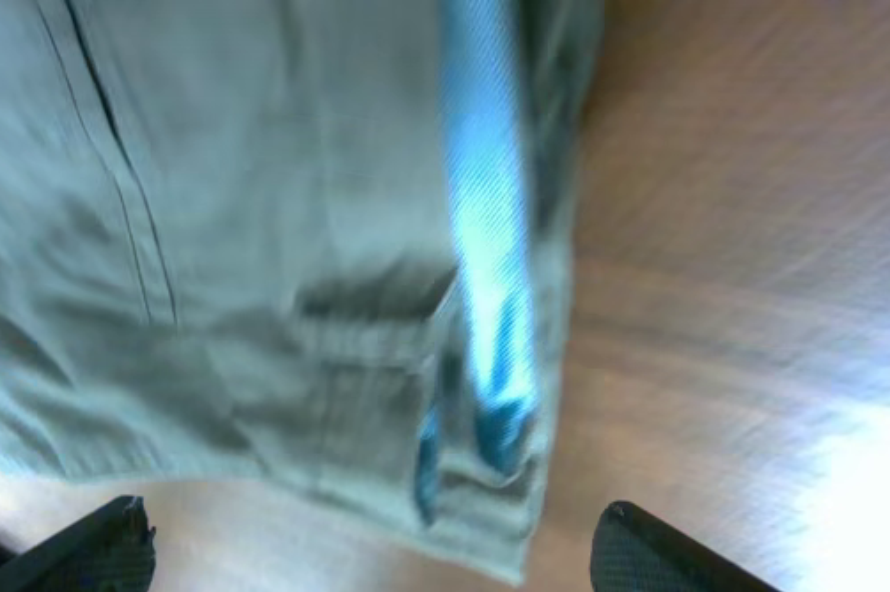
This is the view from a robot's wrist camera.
[request] How do I get my jaws over to the cloth @ (222, 201)? Need all three directions.
(A) 51 mm to the left, 26 mm up, 121 mm forward (B) 51 mm to the right, 26 mm down, 121 mm forward (C) 51 mm to the left, 26 mm down, 121 mm forward (D) 51 mm to the right, 26 mm up, 121 mm forward
[reply] A
